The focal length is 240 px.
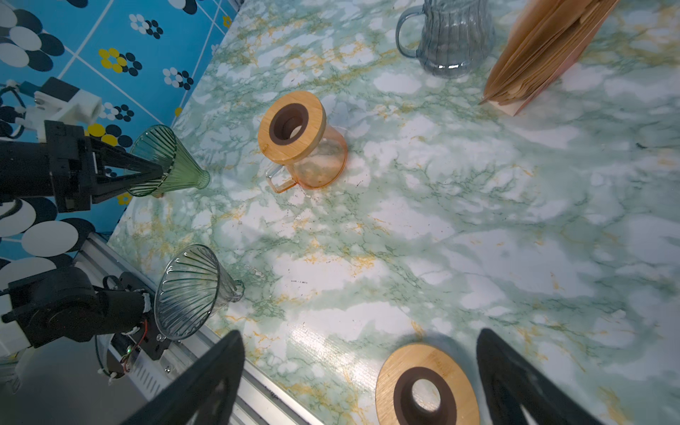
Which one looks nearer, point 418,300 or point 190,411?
point 190,411

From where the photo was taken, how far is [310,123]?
0.989 ft

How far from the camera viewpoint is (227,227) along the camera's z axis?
0.43 m

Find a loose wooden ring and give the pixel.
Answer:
(427,386)

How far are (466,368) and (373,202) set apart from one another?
0.703 feet

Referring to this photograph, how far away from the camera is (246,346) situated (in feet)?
1.13

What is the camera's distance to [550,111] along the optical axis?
303 mm

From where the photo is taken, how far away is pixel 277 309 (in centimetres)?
34.6

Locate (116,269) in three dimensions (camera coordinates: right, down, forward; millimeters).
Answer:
(-514, 125, 500)

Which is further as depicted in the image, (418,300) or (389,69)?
(389,69)

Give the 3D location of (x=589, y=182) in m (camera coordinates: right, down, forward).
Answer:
(0.257, -0.025, 0.265)

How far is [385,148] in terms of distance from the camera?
1.210 ft

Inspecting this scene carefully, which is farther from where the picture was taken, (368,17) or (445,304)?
(368,17)

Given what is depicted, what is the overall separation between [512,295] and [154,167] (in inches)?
18.93

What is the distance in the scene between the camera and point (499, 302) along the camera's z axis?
0.851 ft

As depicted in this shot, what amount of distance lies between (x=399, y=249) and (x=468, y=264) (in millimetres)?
83

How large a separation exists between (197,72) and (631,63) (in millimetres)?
927

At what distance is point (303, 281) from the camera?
0.35 m
